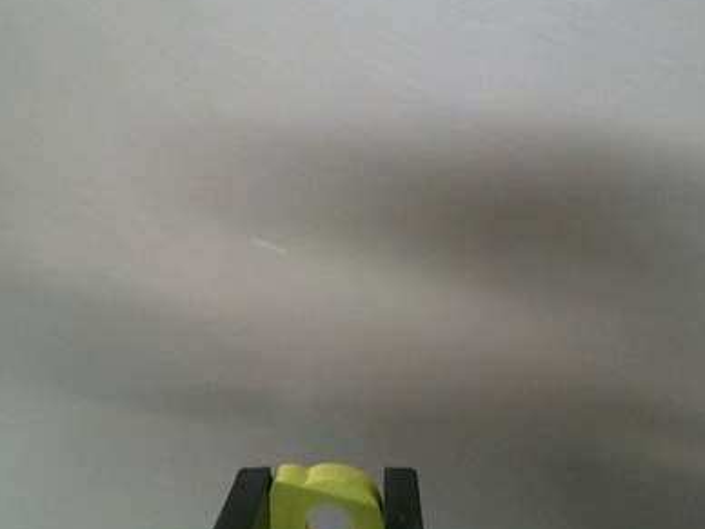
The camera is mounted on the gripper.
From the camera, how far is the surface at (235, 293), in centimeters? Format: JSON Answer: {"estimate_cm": 21.2}
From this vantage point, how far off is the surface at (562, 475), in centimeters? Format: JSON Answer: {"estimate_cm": 21.0}
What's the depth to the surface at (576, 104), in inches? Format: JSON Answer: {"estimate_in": 7.0}
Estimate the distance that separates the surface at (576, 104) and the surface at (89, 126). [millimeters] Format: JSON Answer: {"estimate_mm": 137}
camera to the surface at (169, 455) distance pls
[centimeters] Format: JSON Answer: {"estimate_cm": 23.4}
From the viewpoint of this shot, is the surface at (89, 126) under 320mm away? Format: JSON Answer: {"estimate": true}
